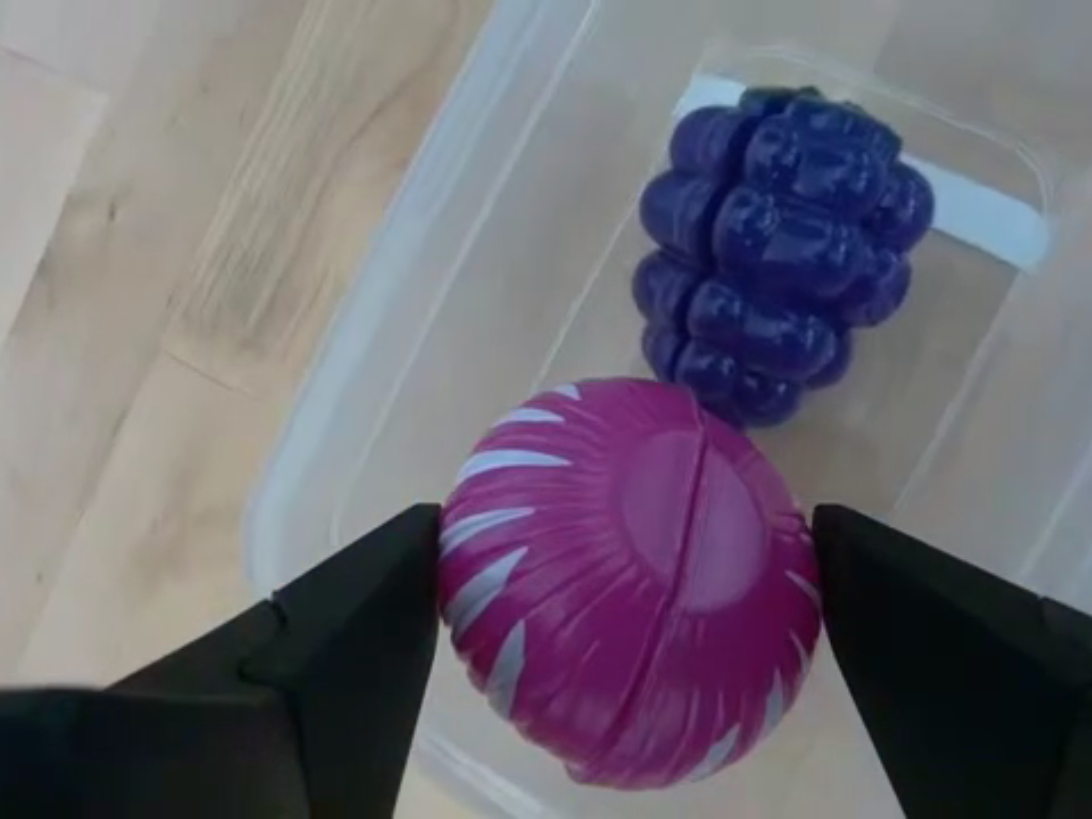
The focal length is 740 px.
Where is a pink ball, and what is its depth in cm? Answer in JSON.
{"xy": [626, 569], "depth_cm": 8.7}
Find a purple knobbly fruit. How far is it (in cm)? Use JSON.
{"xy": [824, 171], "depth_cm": 11.4}
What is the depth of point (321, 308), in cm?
18.3
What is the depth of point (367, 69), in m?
0.19
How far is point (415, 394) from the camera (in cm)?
17.6
